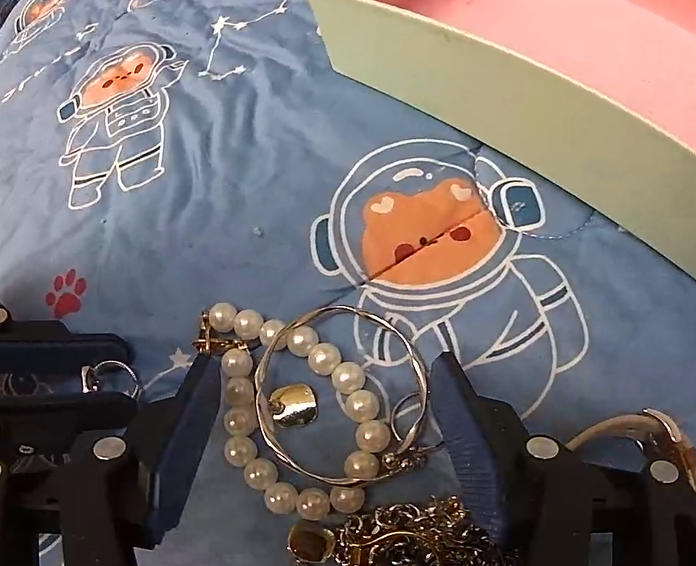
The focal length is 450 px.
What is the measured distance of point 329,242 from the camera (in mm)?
150

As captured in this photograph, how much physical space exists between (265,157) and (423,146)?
0.205 ft

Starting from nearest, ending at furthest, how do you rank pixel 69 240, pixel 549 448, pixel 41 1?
pixel 549 448, pixel 69 240, pixel 41 1

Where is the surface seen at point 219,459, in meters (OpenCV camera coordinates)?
(-0.038, 0.054, 0.124)

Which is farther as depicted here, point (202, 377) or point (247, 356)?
point (247, 356)

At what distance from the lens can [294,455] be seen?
122mm

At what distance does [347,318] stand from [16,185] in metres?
0.202

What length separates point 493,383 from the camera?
0.398 feet

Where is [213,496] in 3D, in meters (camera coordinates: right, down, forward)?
(-0.039, 0.065, 0.118)

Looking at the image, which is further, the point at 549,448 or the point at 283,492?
the point at 283,492

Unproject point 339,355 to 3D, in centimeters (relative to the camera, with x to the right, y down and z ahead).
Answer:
(-0.3, 2.2, 13.3)

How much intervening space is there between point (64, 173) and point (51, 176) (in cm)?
1.0

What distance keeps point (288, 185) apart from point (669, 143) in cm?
13.0

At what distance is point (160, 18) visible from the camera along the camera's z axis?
0.242m

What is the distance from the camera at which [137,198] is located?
169 mm

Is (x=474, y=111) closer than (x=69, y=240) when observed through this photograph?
Yes

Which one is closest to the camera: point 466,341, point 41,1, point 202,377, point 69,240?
point 202,377

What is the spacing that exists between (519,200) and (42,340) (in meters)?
0.171

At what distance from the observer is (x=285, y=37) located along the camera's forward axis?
0.203 meters

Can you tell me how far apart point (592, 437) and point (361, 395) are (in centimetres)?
6.7

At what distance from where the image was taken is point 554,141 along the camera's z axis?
0.414ft

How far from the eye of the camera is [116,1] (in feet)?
0.904

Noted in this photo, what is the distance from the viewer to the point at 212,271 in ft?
0.494
